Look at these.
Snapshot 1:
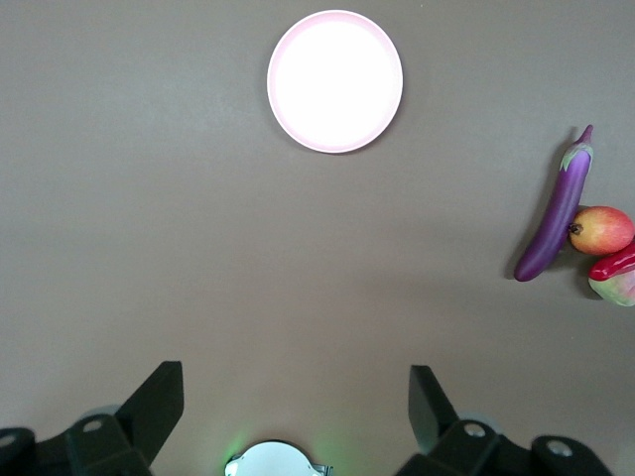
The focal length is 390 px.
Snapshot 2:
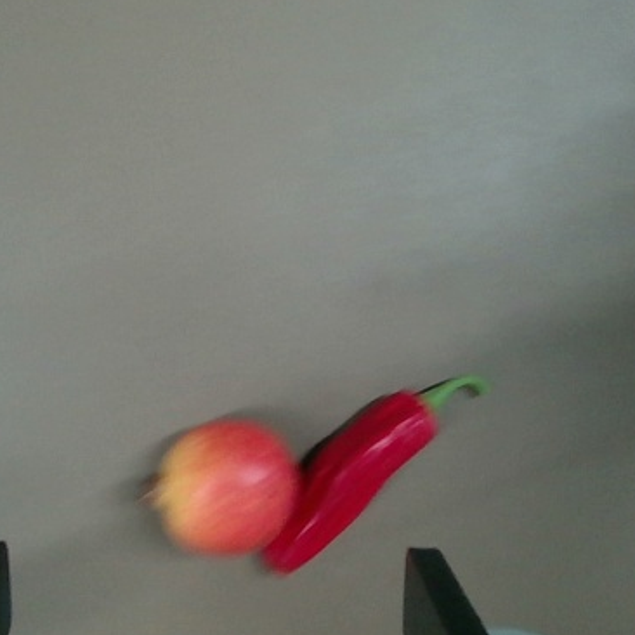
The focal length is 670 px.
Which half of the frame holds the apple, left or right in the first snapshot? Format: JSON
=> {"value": "right"}
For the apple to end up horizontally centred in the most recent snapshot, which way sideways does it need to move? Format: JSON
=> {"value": "right"}
